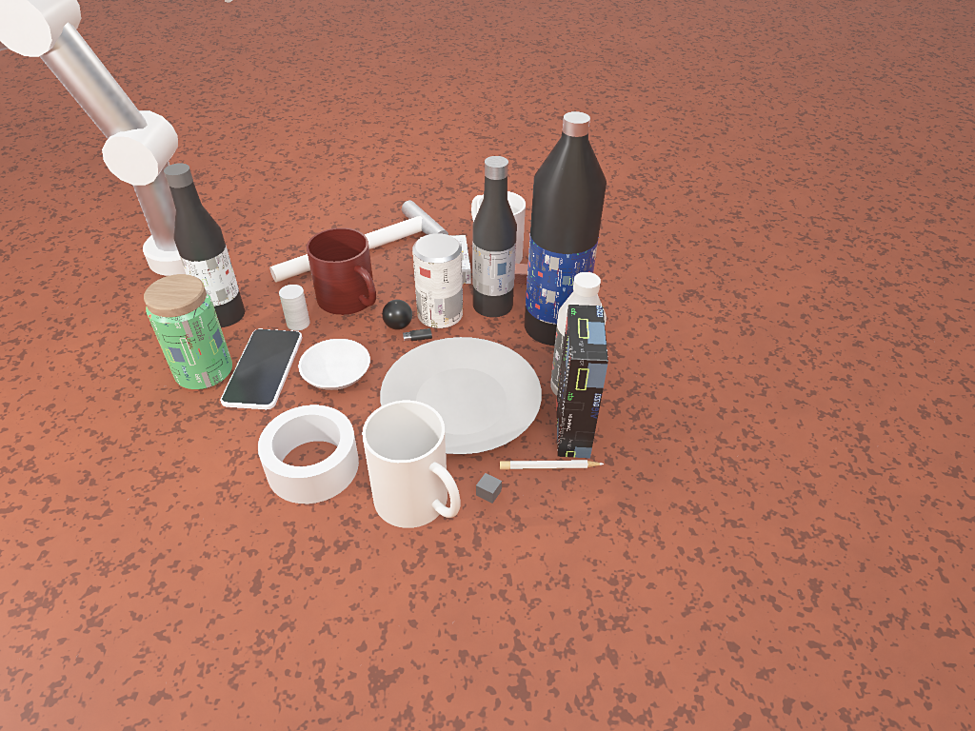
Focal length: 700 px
Query: Camera distance of the can at 438,280?
Result: Approximately 93.3 centimeters
Query: Camera distance of the box at 581,380?
Result: Approximately 74.2 centimeters
Query: Camera distance of the mug at 341,277?
Result: Approximately 97.1 centimeters
